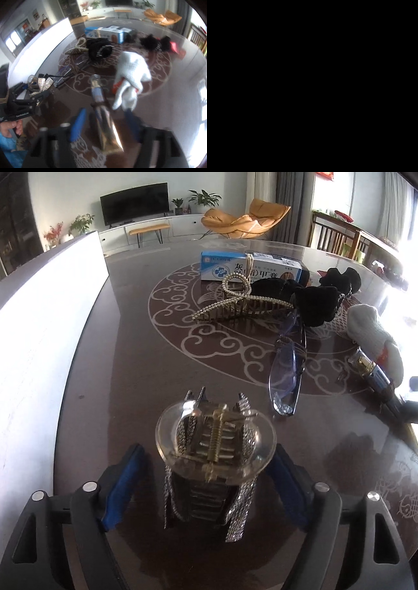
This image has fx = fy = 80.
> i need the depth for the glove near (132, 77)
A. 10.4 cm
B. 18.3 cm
A
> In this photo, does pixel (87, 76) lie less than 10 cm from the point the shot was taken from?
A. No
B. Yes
A
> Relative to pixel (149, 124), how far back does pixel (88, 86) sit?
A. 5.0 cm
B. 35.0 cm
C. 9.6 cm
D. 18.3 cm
A
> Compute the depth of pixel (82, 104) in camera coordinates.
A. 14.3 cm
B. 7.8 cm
A
